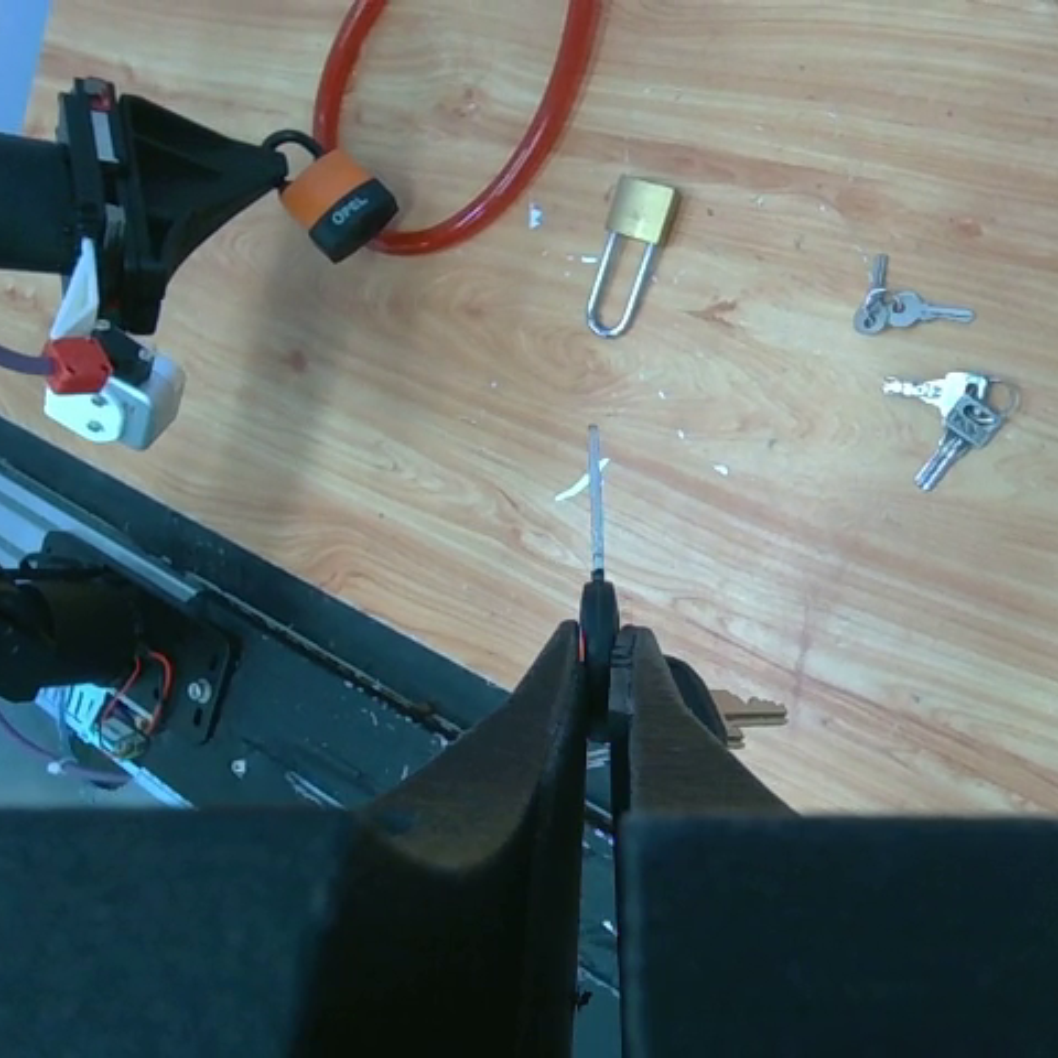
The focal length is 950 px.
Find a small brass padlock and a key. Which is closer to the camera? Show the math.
Small brass padlock: at (646, 199), depth ~ 43.1 cm
Key: at (913, 309), depth ~ 38.4 cm
Compare the depths: 38.4 < 43.1
Closer: key
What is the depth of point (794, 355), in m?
0.408
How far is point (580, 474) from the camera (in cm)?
45.4
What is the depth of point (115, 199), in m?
0.405
